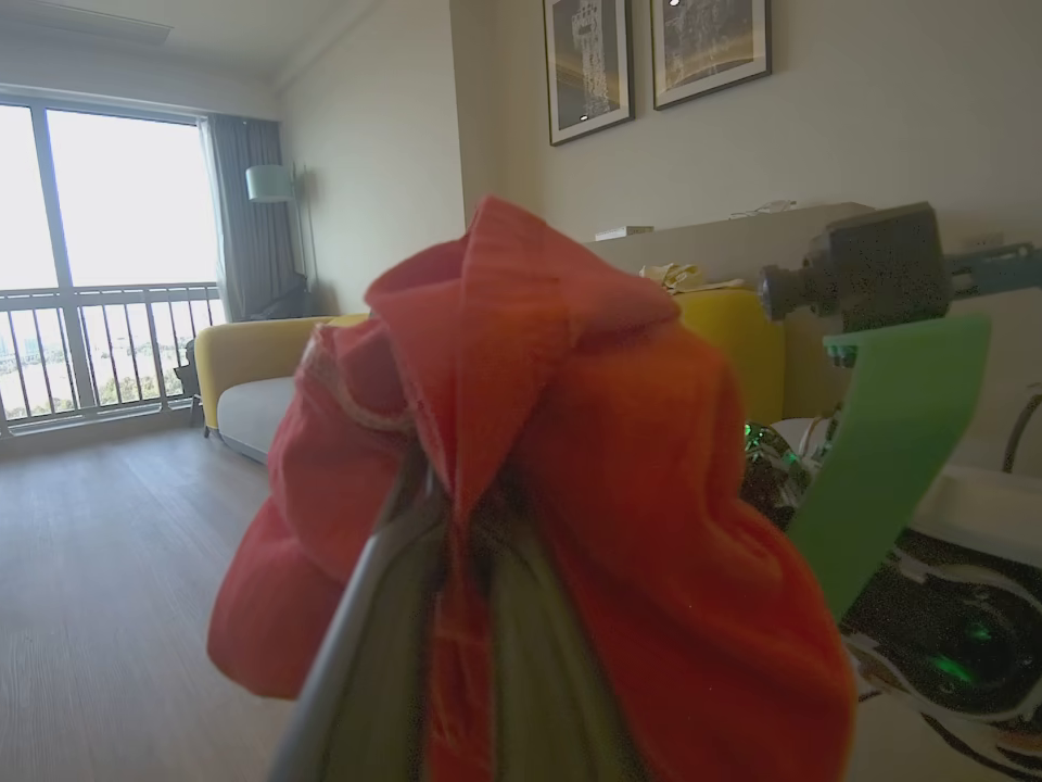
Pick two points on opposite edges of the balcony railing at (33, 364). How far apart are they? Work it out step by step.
Physical size ≈ 76.3 cm
Edges: (29, 290), (37, 423)
Size in the image = √((37 − 29)² + (423 − 290)²) = 133 px
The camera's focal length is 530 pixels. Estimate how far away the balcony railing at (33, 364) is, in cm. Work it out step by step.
Depth = focal length × physical size / size in the image = 530 × 76.3 / 133 = 304.1 cm
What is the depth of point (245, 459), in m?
2.50
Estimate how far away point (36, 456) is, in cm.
288.3
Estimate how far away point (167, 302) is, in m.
3.46
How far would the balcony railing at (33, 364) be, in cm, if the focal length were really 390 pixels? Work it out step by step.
Depth = focal length × physical size / size in the image = 390 × 76.3 / 133 = 223.7 cm
